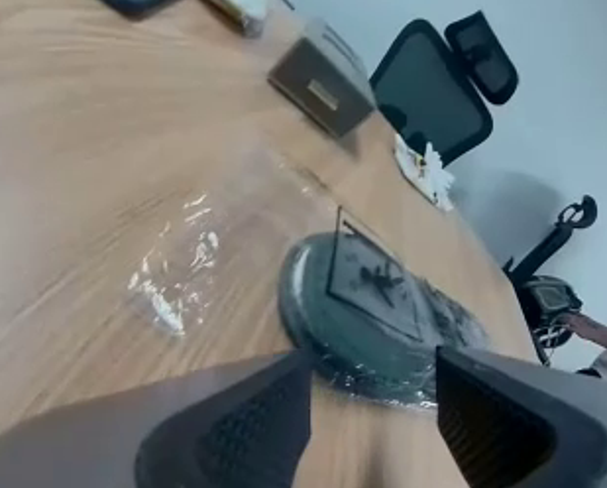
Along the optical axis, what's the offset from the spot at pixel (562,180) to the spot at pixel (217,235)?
Looks like -100.4 cm.

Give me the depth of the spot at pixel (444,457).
17.9 cm, roughly.

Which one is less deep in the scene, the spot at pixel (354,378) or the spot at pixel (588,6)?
It looks like the spot at pixel (354,378) is nearer.

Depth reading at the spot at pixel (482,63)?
It's 78.0 cm away.

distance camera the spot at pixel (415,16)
107.4 cm.

